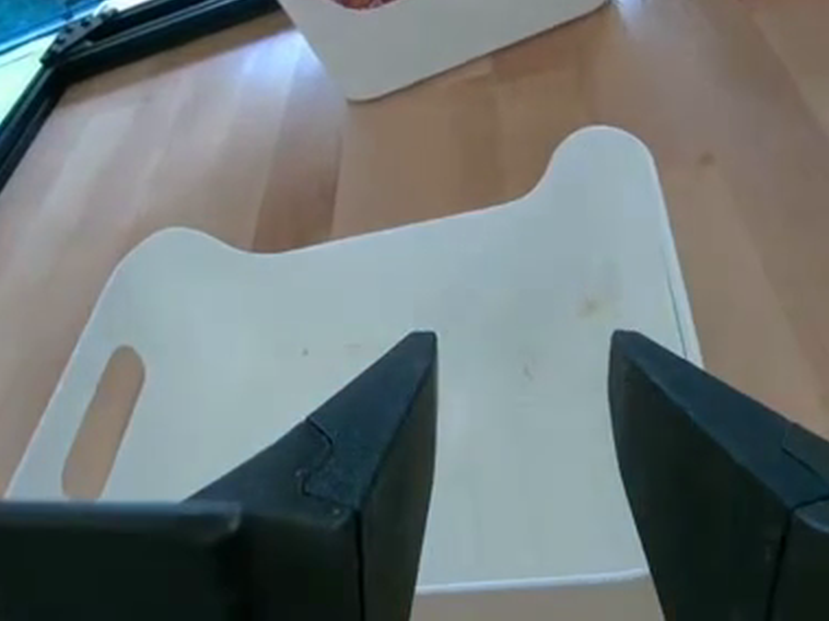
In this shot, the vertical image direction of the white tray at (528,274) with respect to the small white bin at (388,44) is down.
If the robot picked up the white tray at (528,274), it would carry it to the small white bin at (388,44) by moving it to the left in the frame.
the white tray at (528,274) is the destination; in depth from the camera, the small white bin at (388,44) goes closer
